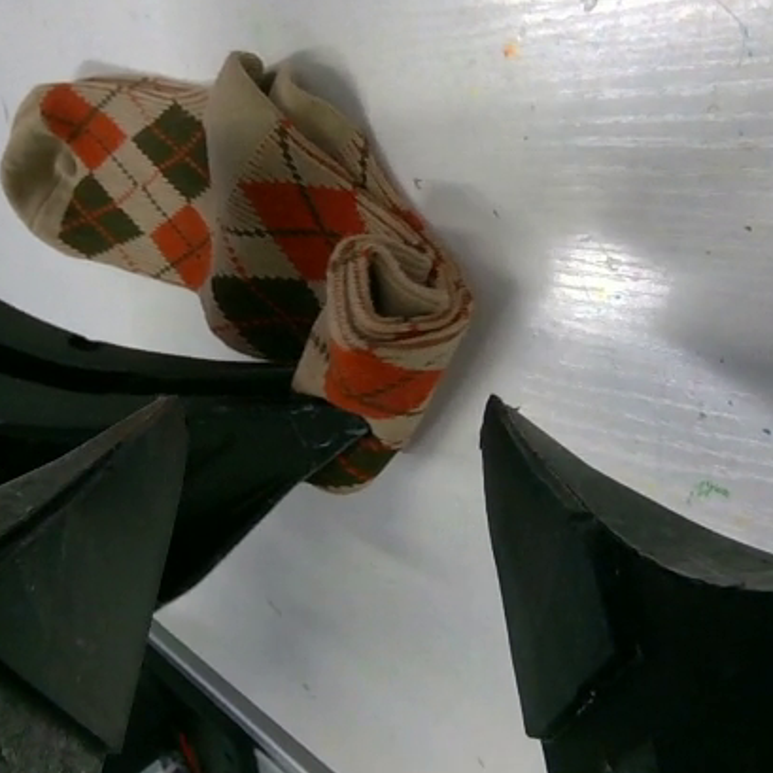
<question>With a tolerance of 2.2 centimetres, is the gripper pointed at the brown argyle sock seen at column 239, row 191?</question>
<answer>no</answer>
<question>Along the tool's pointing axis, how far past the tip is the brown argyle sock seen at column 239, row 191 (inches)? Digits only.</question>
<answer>3.5</answer>
